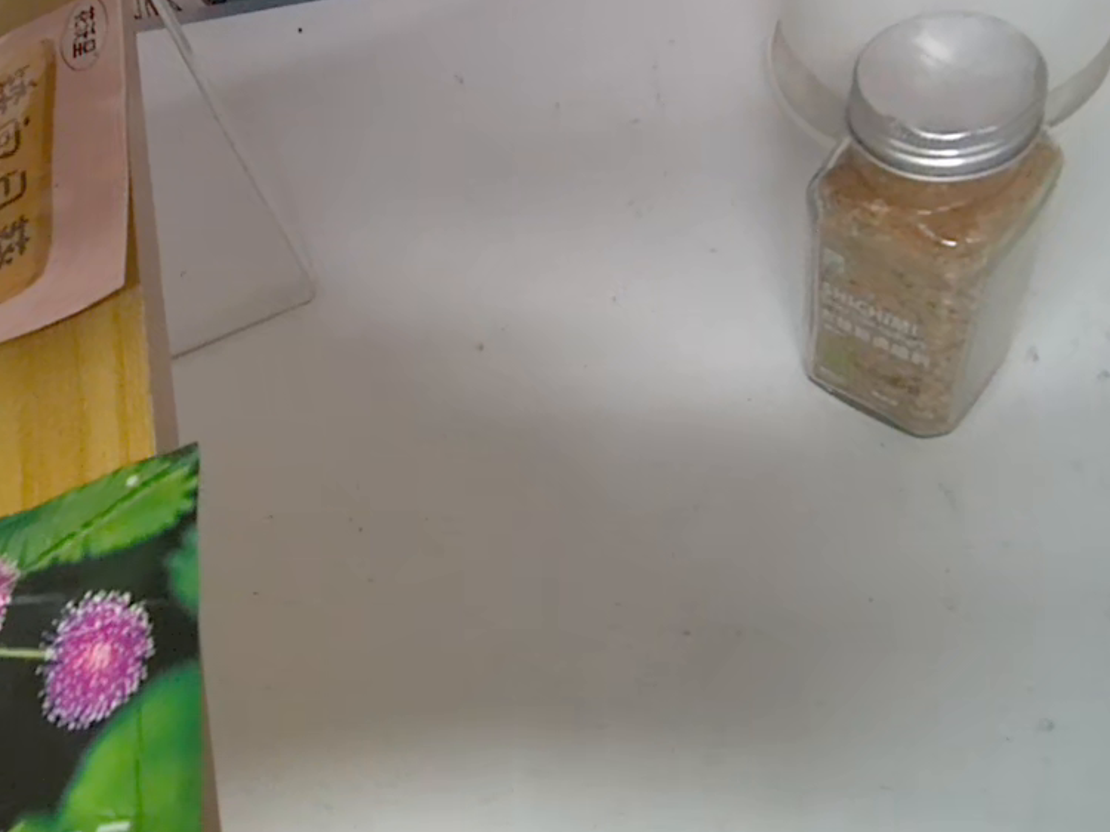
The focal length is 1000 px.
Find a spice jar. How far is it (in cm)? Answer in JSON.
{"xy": [936, 181], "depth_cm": 23.7}
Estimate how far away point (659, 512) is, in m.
0.322
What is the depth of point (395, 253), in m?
0.416
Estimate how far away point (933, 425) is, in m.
0.303
